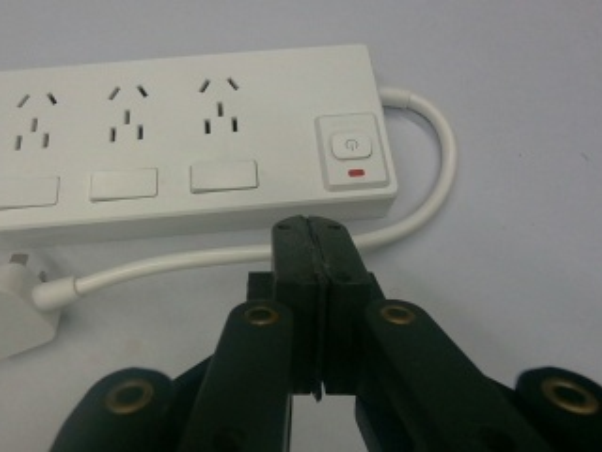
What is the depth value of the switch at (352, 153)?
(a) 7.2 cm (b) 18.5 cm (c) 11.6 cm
b
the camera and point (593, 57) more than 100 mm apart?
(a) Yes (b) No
a
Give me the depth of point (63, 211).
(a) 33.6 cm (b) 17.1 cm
b
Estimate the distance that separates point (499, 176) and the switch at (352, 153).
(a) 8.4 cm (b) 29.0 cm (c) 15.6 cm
a
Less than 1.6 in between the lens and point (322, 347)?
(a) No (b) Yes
a
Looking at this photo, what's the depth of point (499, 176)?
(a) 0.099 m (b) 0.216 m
b
